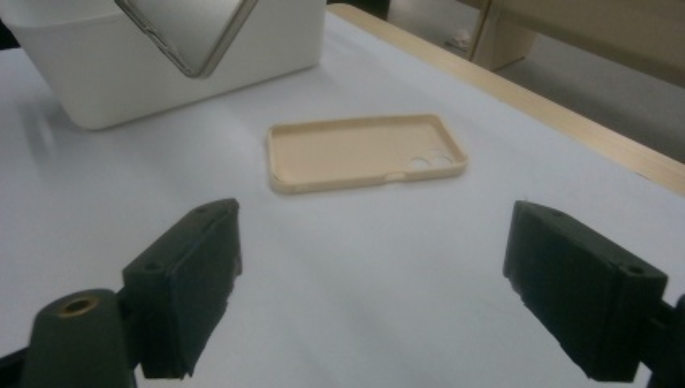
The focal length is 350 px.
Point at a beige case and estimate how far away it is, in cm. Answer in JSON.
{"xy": [328, 156], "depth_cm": 30.7}
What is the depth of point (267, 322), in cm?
20.4
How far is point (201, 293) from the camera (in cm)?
7.4
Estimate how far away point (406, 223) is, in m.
0.260
